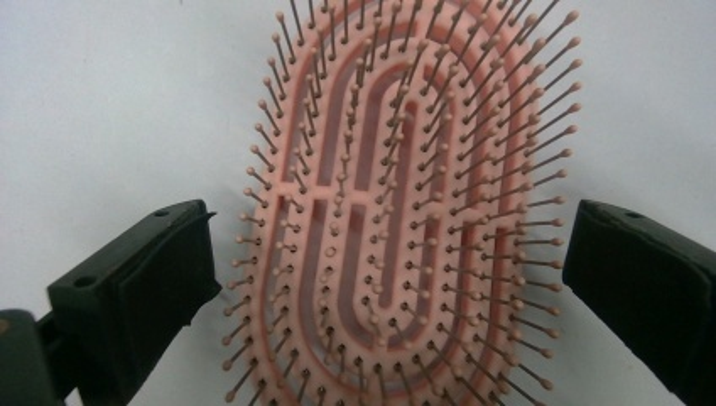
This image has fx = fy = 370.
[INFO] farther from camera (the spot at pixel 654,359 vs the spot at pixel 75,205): spot at pixel 75,205
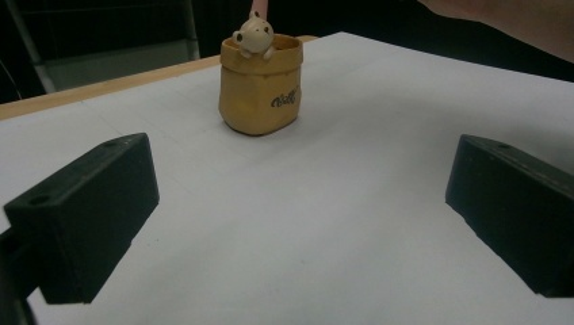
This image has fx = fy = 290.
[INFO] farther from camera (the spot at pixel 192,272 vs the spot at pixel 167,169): spot at pixel 167,169
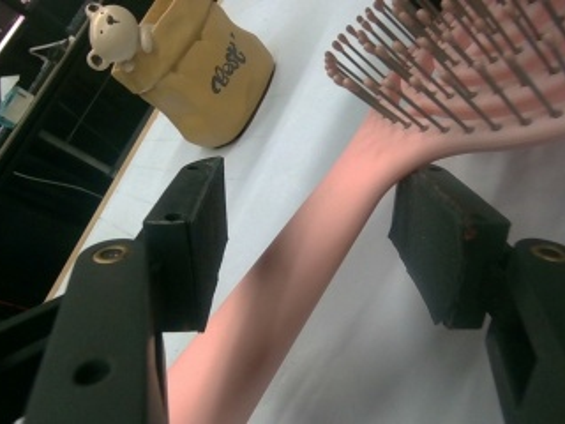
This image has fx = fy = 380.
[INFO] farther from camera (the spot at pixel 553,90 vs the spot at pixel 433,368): spot at pixel 433,368
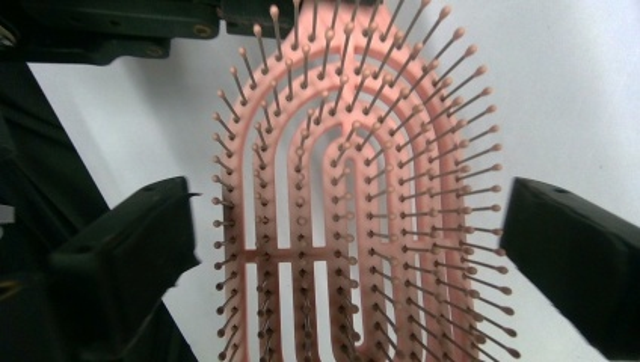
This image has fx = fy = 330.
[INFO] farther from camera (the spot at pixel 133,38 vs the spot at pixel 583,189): spot at pixel 583,189
